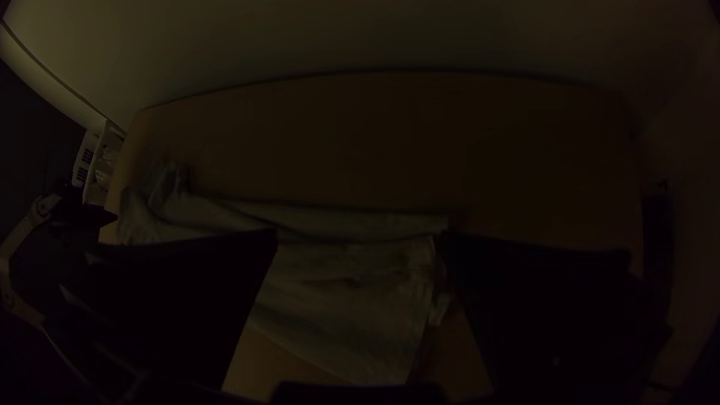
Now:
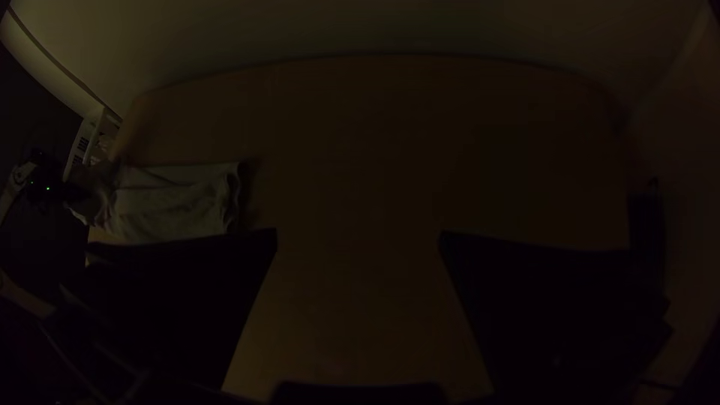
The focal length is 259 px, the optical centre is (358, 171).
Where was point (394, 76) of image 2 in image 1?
[411, 97]
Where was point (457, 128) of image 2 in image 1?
[480, 155]
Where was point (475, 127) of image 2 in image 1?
[499, 154]
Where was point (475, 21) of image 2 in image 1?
[495, 35]
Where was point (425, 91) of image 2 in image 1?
[446, 113]
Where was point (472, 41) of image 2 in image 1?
[491, 55]
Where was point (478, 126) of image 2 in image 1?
[501, 152]
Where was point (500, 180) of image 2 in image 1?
[523, 210]
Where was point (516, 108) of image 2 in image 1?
[539, 130]
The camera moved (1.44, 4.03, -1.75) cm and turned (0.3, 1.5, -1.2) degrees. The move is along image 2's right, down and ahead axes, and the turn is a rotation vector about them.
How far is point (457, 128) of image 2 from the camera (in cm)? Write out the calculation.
In image 1: (480, 155)
Lens distortion: too large to triangulate
Depth by eye ≈ 31.0 cm
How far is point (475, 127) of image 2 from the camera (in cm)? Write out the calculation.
In image 1: (499, 154)
Lens distortion: too large to triangulate
Depth by eye ≈ 30.5 cm
